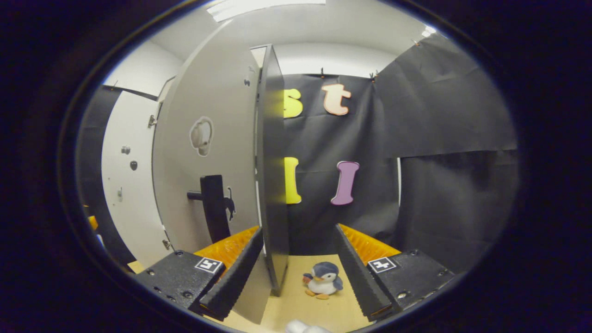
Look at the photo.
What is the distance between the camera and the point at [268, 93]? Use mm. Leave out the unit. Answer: 347
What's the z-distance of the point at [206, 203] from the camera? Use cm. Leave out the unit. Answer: 11.2
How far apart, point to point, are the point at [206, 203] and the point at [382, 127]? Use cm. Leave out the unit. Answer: 99.4
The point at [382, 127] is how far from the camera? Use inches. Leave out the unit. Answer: 31.4
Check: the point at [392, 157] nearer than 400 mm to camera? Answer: No.
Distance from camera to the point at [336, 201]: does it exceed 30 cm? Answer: Yes.
